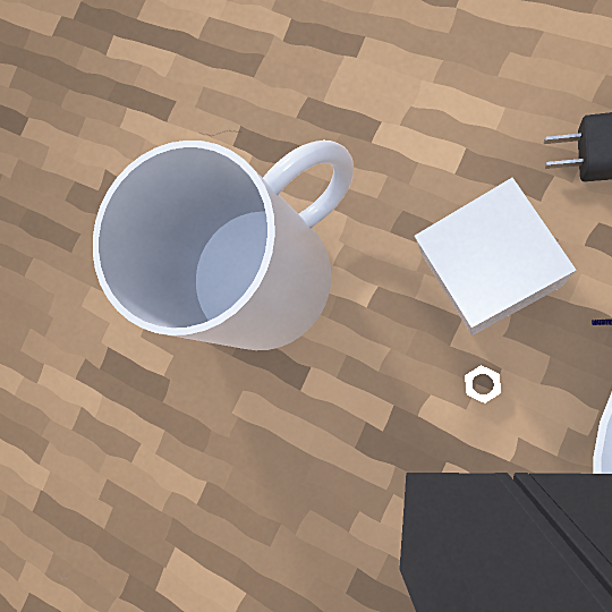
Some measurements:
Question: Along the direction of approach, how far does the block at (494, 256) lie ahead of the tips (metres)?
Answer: In the gripper's forward direction, the gap from the tips to the block at (494, 256) measures 0.209 metres.

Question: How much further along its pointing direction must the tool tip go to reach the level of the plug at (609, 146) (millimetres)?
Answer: Along the gripper's pointing direction, the plug at (609, 146) lies ahead of the fingertips by 232 millimetres.

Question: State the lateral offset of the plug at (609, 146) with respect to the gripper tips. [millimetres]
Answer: Compared with the fingertips, the plug at (609, 146) sits off to the side by 134 millimetres to the right.

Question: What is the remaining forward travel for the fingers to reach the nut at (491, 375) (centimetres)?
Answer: In the pointing direction, the distance still to close between the jaws and the nut at (491, 375) is 22.8 centimetres.

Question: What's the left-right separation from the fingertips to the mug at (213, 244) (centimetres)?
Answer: The sideways correction needed to align the end effector with the mug at (213, 244) is 5.2 centimetres to the left.

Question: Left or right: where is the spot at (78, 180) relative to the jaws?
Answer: From the hand's current position, the spot at (78, 180) is to the left.

